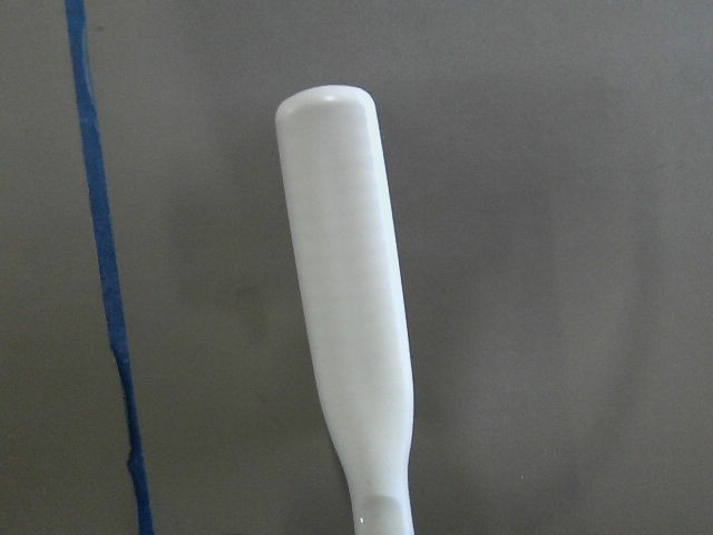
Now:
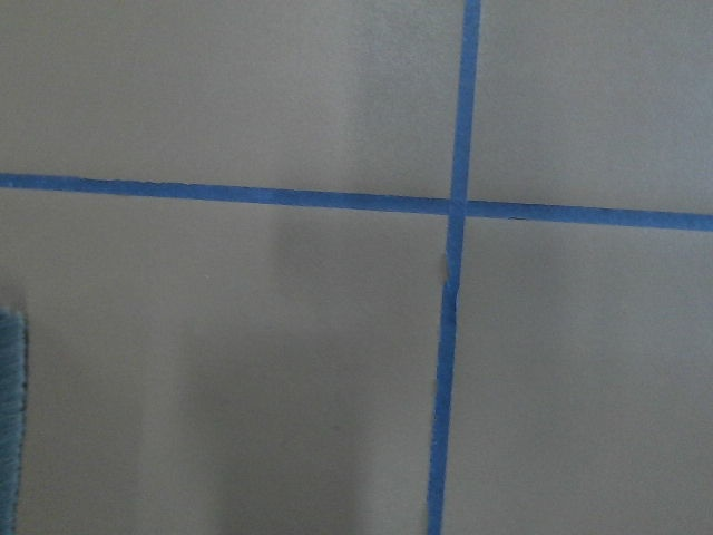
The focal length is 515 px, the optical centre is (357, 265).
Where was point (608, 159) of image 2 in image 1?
out of view
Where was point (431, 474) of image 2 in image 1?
out of view
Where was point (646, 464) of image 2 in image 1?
out of view
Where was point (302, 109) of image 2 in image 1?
out of view
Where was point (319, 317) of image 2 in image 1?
out of view
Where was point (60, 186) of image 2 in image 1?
out of view
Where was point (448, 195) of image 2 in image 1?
out of view
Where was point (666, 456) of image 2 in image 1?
out of view
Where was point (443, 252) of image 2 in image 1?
out of view
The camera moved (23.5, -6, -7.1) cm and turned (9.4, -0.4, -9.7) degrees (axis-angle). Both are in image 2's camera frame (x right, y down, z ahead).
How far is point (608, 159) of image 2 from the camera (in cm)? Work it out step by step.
Same point in image 1: out of view, so can't triangulate
Depth ≈ 30.8 cm
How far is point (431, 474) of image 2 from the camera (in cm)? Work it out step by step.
Same point in image 1: out of view, so can't triangulate
Depth ≈ 30.3 cm
